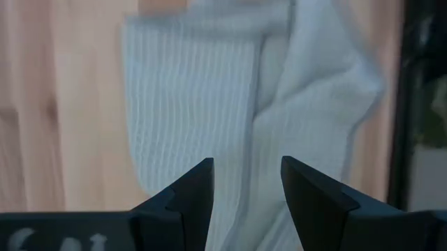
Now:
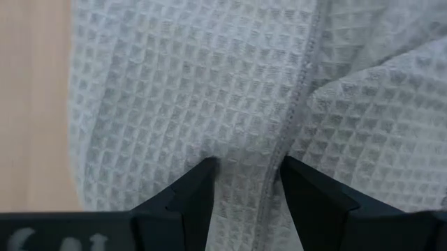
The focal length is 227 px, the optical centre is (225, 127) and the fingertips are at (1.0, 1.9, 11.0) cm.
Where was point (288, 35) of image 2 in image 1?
[240, 86]
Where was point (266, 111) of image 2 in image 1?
[235, 127]
